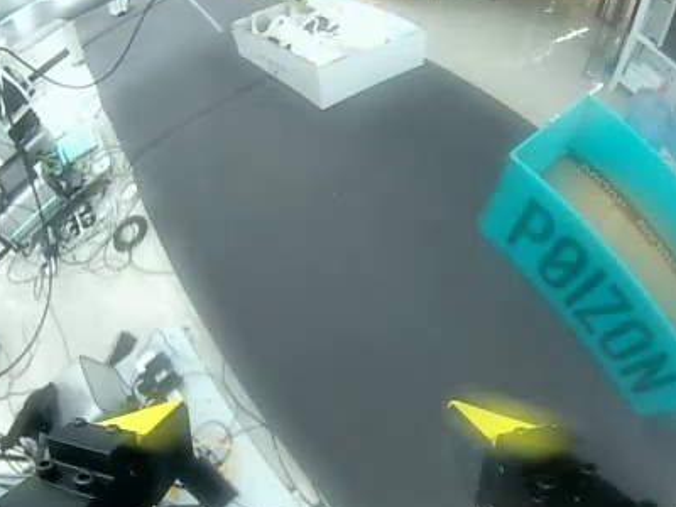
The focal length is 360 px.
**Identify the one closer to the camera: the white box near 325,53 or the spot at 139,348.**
the white box near 325,53

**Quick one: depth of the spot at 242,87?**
approx. 73.6 centimetres

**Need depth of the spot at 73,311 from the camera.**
approx. 133.4 centimetres

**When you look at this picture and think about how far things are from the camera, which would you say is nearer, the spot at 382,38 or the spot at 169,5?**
the spot at 382,38

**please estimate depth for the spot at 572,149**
approx. 55.9 centimetres

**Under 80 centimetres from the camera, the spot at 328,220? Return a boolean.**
true

